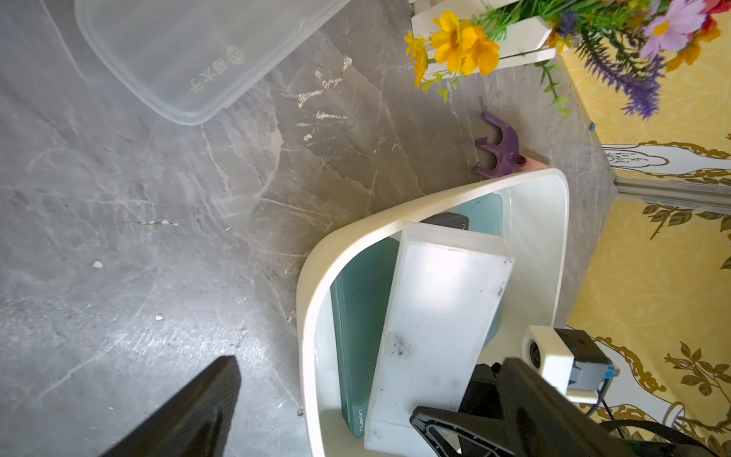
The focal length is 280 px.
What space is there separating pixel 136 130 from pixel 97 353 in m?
0.137

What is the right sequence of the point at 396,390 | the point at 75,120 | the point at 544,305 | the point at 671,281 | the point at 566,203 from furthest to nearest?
1. the point at 671,281
2. the point at 544,305
3. the point at 566,203
4. the point at 396,390
5. the point at 75,120

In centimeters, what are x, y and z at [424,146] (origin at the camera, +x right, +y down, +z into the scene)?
(6.4, -8.4, 29.7)

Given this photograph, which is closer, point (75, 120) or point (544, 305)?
point (75, 120)

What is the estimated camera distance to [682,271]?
603 mm

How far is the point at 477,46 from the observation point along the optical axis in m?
0.179

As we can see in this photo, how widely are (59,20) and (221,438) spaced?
0.671ft

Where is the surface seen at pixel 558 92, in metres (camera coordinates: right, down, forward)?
(0.298, -0.197, 0.419)

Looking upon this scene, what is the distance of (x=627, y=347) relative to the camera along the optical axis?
634 millimetres

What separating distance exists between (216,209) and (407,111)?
0.636ft

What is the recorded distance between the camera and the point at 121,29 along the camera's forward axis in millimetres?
150

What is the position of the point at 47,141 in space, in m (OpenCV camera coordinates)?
(-0.172, -0.044, 0.146)

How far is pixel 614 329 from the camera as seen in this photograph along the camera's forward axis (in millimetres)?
657

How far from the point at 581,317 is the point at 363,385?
687mm

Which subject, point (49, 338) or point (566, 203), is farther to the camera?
point (566, 203)

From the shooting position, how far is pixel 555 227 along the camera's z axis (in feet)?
1.177

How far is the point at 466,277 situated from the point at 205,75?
0.693 feet

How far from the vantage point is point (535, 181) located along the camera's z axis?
1.099 ft

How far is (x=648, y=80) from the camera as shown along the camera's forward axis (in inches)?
6.19

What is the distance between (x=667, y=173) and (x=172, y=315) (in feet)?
3.008

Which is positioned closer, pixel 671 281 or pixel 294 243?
pixel 294 243

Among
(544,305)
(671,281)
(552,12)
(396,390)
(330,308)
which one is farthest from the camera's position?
(671,281)

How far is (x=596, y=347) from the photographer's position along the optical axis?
0.208 metres
